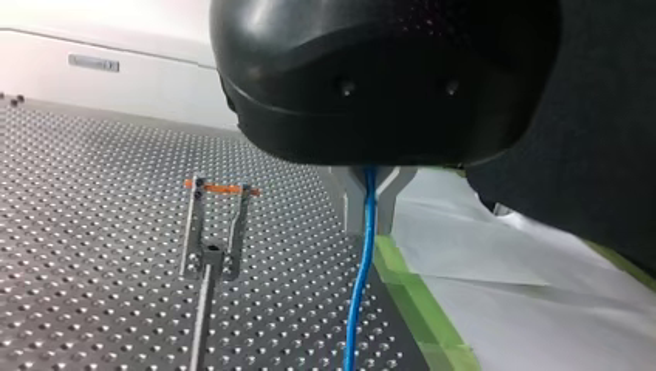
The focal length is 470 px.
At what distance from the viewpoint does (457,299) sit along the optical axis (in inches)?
20.39

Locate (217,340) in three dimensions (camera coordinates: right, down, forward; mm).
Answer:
(-93, 113, 379)

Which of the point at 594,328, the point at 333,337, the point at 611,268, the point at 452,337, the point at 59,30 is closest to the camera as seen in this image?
the point at 333,337

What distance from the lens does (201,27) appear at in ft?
4.023

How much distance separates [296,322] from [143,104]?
1037 millimetres

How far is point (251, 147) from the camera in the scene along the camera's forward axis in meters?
0.823

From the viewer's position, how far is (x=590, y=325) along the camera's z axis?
0.541m

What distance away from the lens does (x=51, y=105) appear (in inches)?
31.07

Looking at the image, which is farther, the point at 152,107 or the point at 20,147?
the point at 152,107

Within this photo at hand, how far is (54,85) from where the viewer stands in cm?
120.4

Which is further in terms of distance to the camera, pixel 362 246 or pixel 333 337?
pixel 362 246

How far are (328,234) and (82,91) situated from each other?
96.0 cm

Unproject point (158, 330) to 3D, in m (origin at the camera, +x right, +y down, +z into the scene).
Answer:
(-0.139, 0.104, 0.376)

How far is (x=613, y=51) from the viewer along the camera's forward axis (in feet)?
2.389

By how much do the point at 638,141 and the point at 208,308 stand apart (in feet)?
2.345

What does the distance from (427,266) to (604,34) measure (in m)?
0.484

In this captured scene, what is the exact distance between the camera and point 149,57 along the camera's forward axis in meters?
1.225

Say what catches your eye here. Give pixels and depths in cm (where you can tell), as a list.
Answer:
- blue cable (359, 296)
- orange-tipped clip (192, 228): 25.9 cm
